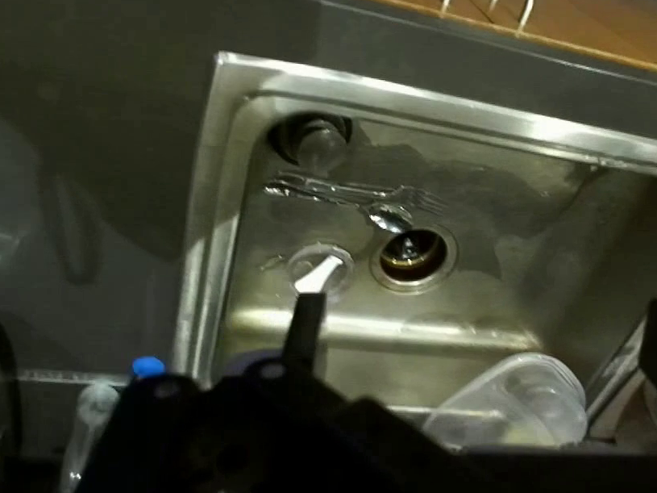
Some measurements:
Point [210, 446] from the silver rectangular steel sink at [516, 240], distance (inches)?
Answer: 27.8
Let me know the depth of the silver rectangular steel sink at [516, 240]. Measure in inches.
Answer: 30.0
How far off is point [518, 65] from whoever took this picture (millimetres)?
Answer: 438
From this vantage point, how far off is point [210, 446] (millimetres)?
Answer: 112
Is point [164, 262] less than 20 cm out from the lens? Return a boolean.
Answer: False
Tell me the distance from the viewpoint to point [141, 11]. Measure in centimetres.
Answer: 39.6
